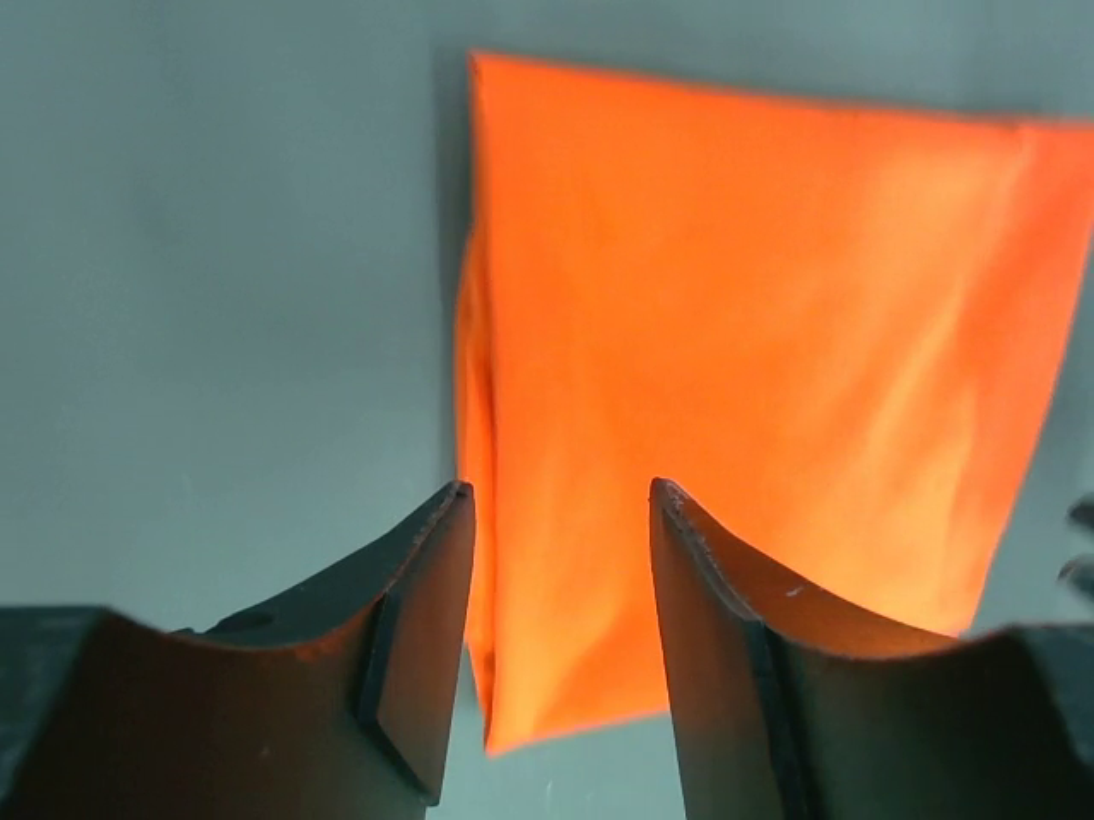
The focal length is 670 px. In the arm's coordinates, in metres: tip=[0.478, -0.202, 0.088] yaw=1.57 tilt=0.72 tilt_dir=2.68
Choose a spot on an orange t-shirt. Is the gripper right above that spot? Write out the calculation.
Orange t-shirt: pixel (752, 325)
Where the gripper would land: (505, 445)
Error right in the picture ~ 0.080 m
Error up in the picture ~ 0.031 m
Picture right, in the arm's axes = (cos(yaw), sin(yaw)) = (cos(1.57), sin(1.57)) = (0.001, 1.000)
Picture up, in the arm's axes = (-sin(yaw), cos(yaw)) = (-1.000, 0.001)
Move = error right * picture right + error up * picture up = 0.080 * (0.001, 1.000) + 0.031 * (-1.000, 0.001) = (-0.031, 0.080) m
Target = tip + move = (0.478, -0.202) + (-0.031, 0.080) = (0.447, -0.122) m
Distance to move = sqrt((-0.031)**2 + 0.080**2) = 0.086 m
Lined up (within 0.02 m)? 0.086 >= 0.02, so no
